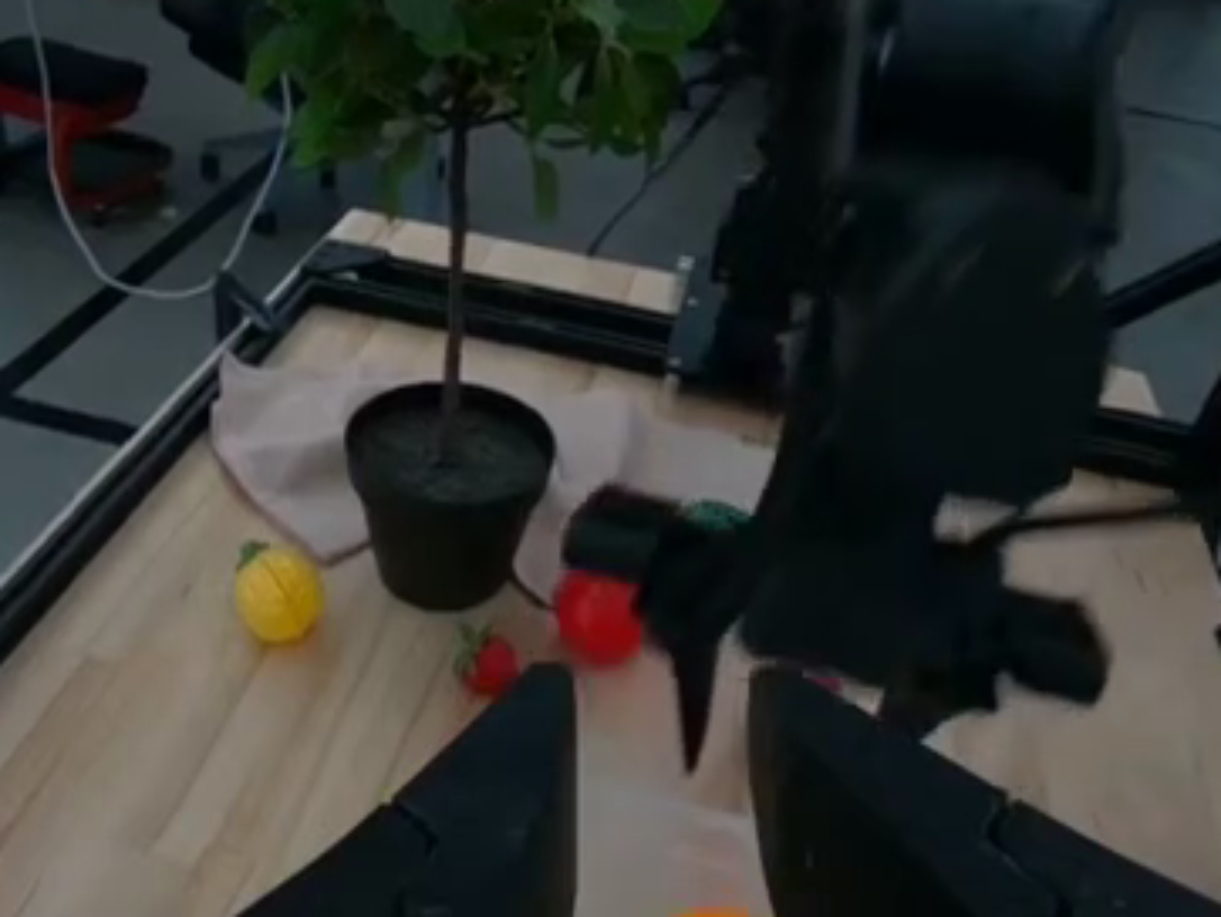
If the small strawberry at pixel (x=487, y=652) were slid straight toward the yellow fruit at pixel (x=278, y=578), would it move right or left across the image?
left
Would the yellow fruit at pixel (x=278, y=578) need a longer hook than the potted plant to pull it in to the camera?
yes
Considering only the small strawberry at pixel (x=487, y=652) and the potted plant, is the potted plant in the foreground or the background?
the foreground
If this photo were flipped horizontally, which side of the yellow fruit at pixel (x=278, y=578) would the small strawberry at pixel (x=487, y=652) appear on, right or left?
left
